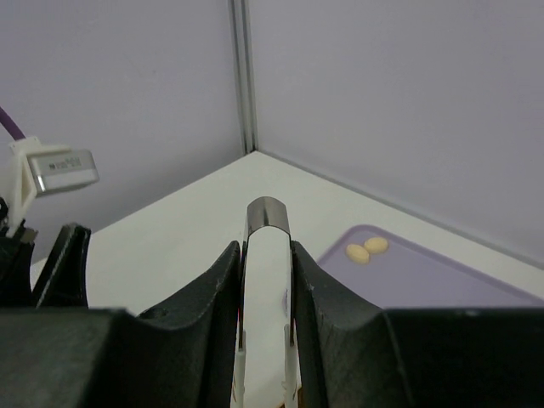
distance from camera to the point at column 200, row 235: 56 cm
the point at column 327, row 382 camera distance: 6 cm
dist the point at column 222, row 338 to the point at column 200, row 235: 48 cm
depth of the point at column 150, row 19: 56 cm
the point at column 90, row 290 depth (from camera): 47 cm
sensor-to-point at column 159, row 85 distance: 62 cm
